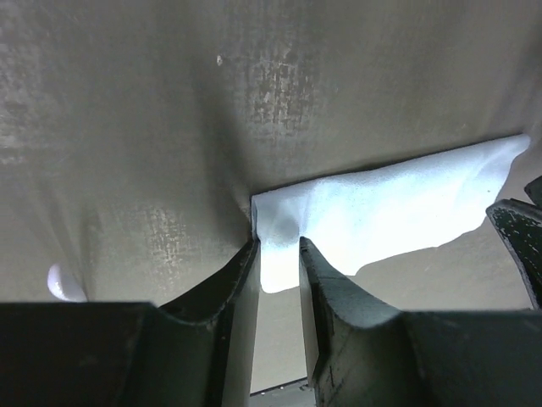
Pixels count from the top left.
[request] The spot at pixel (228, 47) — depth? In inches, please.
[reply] 3.6 inches
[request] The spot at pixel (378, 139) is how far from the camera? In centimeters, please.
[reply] 13.3 centimeters
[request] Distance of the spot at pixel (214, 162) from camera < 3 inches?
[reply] Nope
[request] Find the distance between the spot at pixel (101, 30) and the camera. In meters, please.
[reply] 0.081 meters
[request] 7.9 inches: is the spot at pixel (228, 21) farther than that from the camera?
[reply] Nope
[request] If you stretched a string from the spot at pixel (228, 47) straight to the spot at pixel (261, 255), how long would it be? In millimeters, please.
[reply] 90 millimeters
